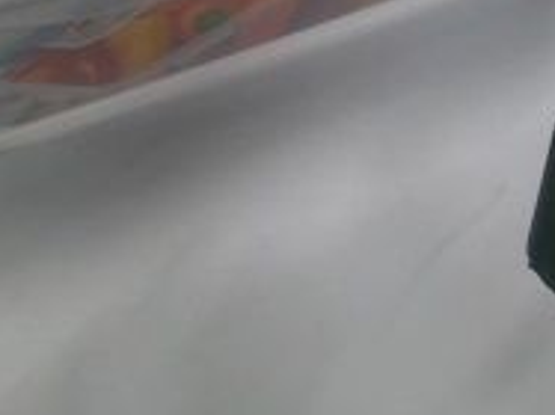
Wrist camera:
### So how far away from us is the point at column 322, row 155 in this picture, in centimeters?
15.3 centimeters

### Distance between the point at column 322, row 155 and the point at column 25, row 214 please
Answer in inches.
2.8 inches

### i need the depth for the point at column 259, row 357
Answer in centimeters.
13.3 centimeters

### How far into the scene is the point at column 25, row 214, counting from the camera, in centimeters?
14.4 centimeters

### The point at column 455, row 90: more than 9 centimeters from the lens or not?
yes

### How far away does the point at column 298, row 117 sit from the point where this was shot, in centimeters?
15.7 centimeters

